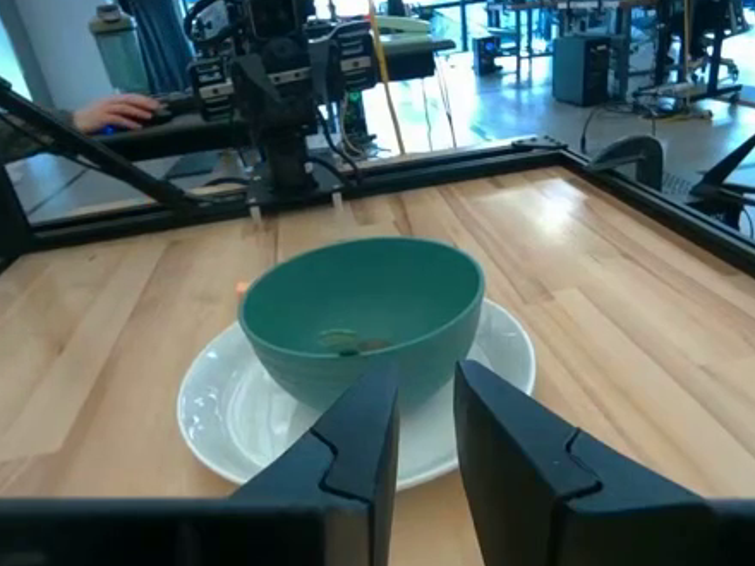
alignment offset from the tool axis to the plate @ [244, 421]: 3.9 inches left and 5.8 inches down
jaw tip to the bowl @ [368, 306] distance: 11.8 inches
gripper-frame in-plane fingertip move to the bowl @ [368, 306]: 0.8 inches left and 4.0 inches down
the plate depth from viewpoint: 13.9 inches
